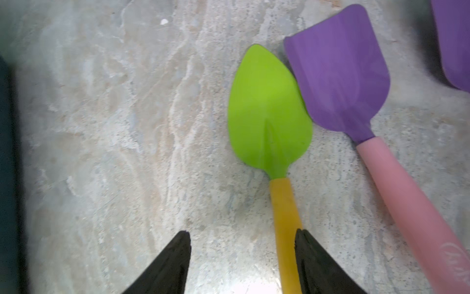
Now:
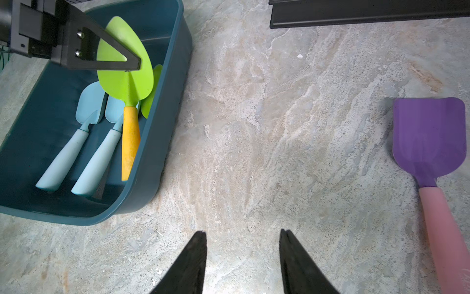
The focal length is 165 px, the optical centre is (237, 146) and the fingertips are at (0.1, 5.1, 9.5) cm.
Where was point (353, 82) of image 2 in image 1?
[240, 33]
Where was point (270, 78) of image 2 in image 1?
[134, 69]
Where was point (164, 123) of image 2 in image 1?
out of view
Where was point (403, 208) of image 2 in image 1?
[344, 180]
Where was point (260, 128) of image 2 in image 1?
[142, 149]
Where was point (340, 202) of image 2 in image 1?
[270, 208]
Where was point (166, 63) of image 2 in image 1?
out of view
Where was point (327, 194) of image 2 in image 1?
[252, 204]
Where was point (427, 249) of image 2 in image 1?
[384, 221]
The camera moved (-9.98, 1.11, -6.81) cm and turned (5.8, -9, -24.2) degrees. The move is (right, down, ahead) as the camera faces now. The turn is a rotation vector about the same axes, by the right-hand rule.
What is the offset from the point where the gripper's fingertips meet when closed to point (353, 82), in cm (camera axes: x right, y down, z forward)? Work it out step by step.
Same point in image 1: (240, 33)
Lens distortion: small
With the camera's turn undone = (240, 33) rotated by (-5.8, 9, 24.2) degrees = (306, 68)
Disparity in x = 306 - 353 = -47 px
Pixels from centre = 306 - 237 = 69 px
Depth = (focal length * move right - pixels from centre * move ahead) / disparity = (165 * (-9.98) - 69 * (-6.81)) / (-47) = (-1646.7 - (-469.89)) / (-47) = -1176.81 / (-47) = 25.0 cm
Right of the camera: about 17.5 cm
Down from the camera: about -9.0 cm
From the fingertips = (right, down, depth) - fingertips = (17.5, -9.0, 25.0) - (0.1, 5.1, 9.5) = (17.4, -14.1, 15.5) cm
Between the fingers? no
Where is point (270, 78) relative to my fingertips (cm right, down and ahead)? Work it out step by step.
Same point in image 1: (134, 69)
Lens distortion: small
With the camera's turn undone = (134, 69) rotated by (-5.8, 9, 24.2) degrees = (202, 66)
Disparity in x = 202 - 270 = -68 px
Pixels from centre = 202 - 237 = -35 px
Depth = (focal length * move right - pixels from centre * move ahead) / disparity = (165 * (-9.98) - (-35) * (-6.81)) / (-68) = (-1646.7 - 238.35) / (-68) = -1885.05 / (-68) = 27.7 cm
Right of the camera: about 5.5 cm
Down from the camera: about -10.6 cm
From the fingertips = (right, down, depth) - fingertips = (5.5, -10.6, 27.7) - (0.1, 5.1, 9.5) = (5.4, -15.7, 18.2) cm
Between the fingers? no
